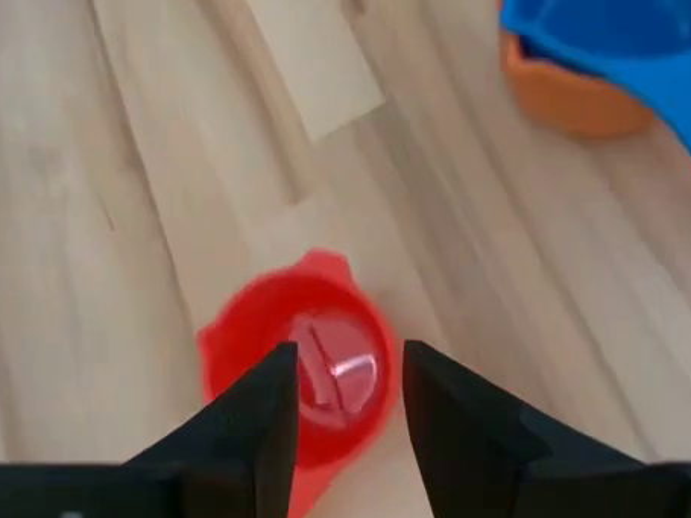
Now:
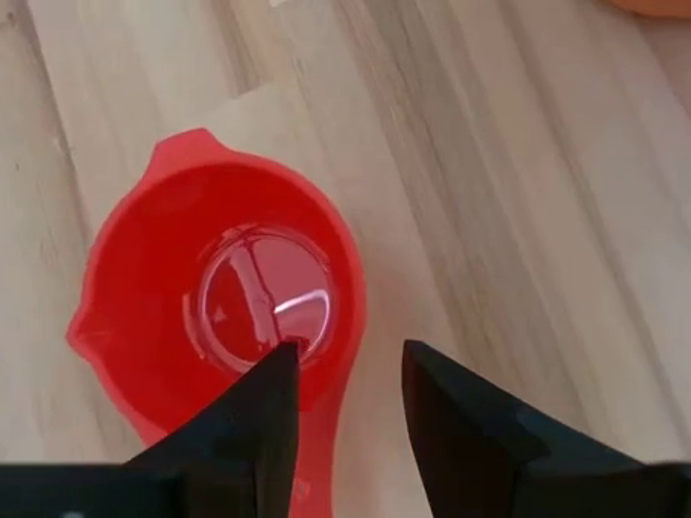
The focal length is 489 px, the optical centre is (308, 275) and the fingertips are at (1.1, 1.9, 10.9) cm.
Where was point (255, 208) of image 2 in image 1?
[314, 296]
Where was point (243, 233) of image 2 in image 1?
[308, 315]
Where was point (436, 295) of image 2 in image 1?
[446, 348]
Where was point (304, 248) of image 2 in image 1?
[351, 324]
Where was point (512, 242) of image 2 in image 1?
[499, 303]
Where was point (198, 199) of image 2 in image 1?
[276, 290]
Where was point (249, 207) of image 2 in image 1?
[310, 295]
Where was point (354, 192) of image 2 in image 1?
[378, 273]
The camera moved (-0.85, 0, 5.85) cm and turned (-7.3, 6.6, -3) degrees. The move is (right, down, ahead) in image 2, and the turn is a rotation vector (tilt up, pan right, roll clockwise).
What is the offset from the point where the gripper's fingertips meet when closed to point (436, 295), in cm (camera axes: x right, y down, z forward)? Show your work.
Match in image 1: (446, 348)
Lens distortion: small
With the camera's turn undone = (446, 348) rotated by (7.3, -6.6, 3) degrees = (383, 290)
Parallax in x = 383 − 436 = -53 px
Pixels from centre = 383 − 308 = 75 px
Depth = (focal length × move right − pixels from centre × move ahead) ÷ parallax = (489 × (-0.85) − 75 × 5.85) ÷ (-53) = (-415.65 − 438.75) ÷ (-53) = -854.4 ÷ (-53) = 16.1 cm
Right of the camera = (x − centre x) × depth ÷ focal length = (436 − 308) × 16.1 ÷ 489 = 4.2 cm
Down from the camera = (y − centre y) × depth ÷ focal length = (295 − 275) × 16.1 ÷ 489 = 0.7 cm
From the fingertips = (right, down, depth) − fingertips = (4.2, 0.7, 16.1) − (1.1, 1.9, 10.9) = (3.1, -1.2, 5.2) cm
Between the fingers? no
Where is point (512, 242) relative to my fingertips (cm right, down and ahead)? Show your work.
Match in image 1: (499, 303)
Lens distortion: small
With the camera's turn undone = (499, 303) rotated by (7.3, -6.6, 3) degrees = (436, 249)
Parallax in x = 436 − 512 = -76 px
Pixels from centre = 436 − 308 = 128 px
Depth = (focal length × move right − pixels from centre × move ahead) ÷ parallax = (489 × (-0.85) − 128 × 5.85) ÷ (-76) = (-415.65 − 748.8) ÷ (-76) = -1164.45 ÷ (-76) = 15.3 cm
Right of the camera = (x − centre x) × depth ÷ focal length = (512 − 308) × 15.3 ÷ 489 = 6.4 cm
Down from the camera = (y − centre y) × depth ÷ focal length = (242 − 275) × 15.3 ÷ 489 = -1.0 cm
From the fingertips = (right, down, depth) − fingertips = (6.4, -1.0, 15.3) − (1.1, 1.9, 10.9) = (5.3, -2.9, 4.4) cm
Between the fingers? no
